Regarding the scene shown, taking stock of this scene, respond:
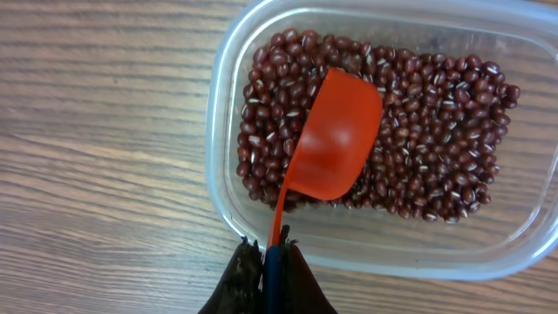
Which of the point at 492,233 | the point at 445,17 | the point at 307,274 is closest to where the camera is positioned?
the point at 307,274

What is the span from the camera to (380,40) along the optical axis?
0.175m

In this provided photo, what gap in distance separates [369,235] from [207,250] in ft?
0.390

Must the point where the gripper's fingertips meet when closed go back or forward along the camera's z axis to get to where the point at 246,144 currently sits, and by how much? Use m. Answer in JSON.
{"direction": "forward", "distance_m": 0.057}

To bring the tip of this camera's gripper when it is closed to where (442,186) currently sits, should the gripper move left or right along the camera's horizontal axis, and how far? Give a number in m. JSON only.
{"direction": "right", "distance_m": 0.092}

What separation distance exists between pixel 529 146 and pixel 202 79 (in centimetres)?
22.2

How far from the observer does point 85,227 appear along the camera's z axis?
0.677ft

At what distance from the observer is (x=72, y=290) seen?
217 mm

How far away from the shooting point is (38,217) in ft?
0.673

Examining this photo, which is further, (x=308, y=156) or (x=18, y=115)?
(x=18, y=115)

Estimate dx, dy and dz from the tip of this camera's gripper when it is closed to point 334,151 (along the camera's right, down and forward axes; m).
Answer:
(0.027, -0.037, 0.038)

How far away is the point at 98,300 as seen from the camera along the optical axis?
0.219 metres

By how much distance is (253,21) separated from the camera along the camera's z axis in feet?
0.570

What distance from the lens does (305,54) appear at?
0.148 metres

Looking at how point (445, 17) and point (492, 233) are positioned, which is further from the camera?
point (492, 233)

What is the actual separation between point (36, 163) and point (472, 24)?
11.92 inches

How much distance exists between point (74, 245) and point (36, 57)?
13.4cm

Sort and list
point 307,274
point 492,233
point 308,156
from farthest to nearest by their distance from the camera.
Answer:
point 492,233 → point 308,156 → point 307,274

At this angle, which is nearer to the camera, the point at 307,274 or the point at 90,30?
the point at 307,274

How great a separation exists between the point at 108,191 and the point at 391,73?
0.200 meters

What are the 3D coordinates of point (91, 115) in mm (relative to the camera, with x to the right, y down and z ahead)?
(-124, -27, 189)

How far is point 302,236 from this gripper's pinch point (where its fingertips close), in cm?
11.3

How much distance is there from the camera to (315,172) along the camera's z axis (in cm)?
13.6

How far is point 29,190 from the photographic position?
0.201 m

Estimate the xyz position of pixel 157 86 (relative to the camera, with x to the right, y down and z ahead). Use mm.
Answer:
(-78, -45, 184)

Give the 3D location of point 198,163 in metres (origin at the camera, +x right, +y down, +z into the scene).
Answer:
(-0.054, 0.005, 0.195)

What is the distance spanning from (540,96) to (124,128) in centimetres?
27.4
